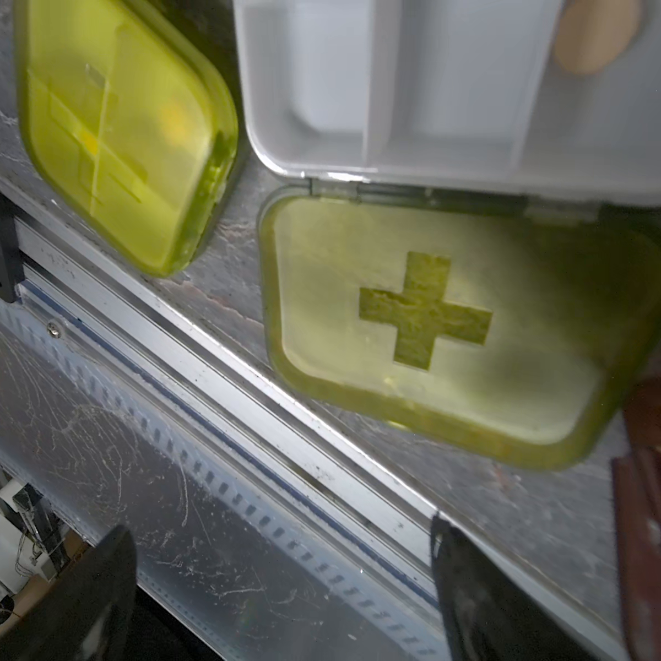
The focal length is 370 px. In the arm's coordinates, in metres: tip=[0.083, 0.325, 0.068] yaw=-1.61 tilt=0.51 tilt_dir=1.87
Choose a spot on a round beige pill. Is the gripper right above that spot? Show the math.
Round beige pill: at (599, 26)
Going straight down, the gripper lands at: (365, 397)
Gap right in the picture ≈ 0.031 m
Gap up in the picture ≈ 0.099 m
Picture right, in the arm's axes = (cos(yaw), sin(yaw)) = (cos(-1.61), sin(-1.61)) = (-0.039, -0.999)
Picture up, in the arm's axes = (-sin(yaw), cos(yaw)) = (0.999, -0.039)
Move = gap right × picture right + gap up × picture up = 0.031 × (-0.039, -0.999) + 0.099 × (0.999, -0.039) = (0.098, -0.035) m
New position = tip + move = (0.083, 0.325) + (0.098, -0.035) = (0.181, 0.290) m
Distance to move = √(0.098² + (-0.035)²) = 0.104 m
Lined up (within 0.02 m)? 0.104 ≥ 0.02, so no
